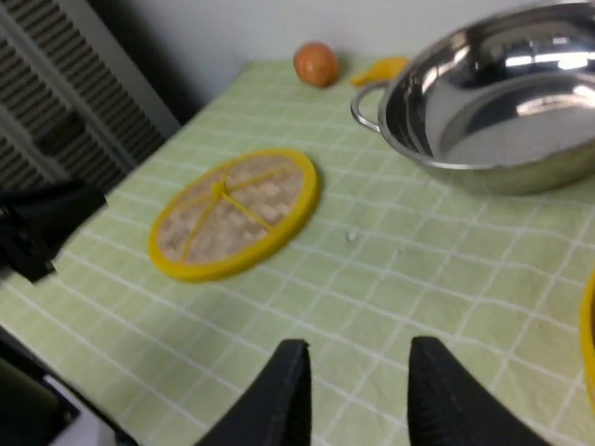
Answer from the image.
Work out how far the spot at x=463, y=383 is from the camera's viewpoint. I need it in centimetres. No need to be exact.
Somewhere near 9 cm.
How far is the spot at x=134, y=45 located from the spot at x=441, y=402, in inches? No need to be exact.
Around 48 in.
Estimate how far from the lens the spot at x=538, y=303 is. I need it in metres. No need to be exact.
Maybe 0.42 m.
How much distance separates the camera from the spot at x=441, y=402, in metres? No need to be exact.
0.09 m from the camera.
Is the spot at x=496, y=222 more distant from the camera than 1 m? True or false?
false
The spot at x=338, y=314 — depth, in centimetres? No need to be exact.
About 51 cm from the camera.
